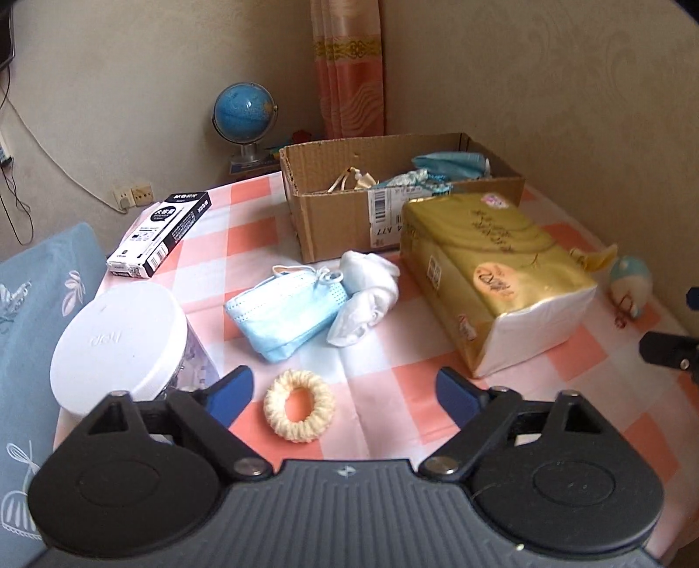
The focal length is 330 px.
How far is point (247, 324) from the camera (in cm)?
19.6
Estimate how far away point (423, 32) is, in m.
0.507
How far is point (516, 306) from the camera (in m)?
0.158
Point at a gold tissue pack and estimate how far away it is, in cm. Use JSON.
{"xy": [506, 292], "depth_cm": 16.6}
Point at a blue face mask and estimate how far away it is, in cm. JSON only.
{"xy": [287, 308], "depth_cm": 20.8}
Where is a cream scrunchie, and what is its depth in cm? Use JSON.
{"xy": [304, 431], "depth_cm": 16.6}
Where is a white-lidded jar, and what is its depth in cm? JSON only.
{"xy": [132, 340], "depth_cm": 14.5}
